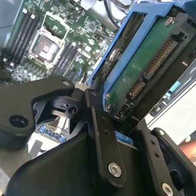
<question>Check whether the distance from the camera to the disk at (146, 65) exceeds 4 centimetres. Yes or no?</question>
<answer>Yes.</answer>
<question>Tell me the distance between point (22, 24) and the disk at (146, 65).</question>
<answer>44.2 centimetres.</answer>
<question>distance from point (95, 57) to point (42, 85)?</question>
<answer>39.0 centimetres.</answer>
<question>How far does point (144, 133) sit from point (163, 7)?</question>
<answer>8.0 centimetres.</answer>
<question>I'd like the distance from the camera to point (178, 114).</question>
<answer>59.0 centimetres.</answer>
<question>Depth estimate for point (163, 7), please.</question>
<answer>9.8 centimetres.</answer>
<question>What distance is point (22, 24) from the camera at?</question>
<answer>43.1 centimetres.</answer>
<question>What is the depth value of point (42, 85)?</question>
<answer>9.6 centimetres.</answer>
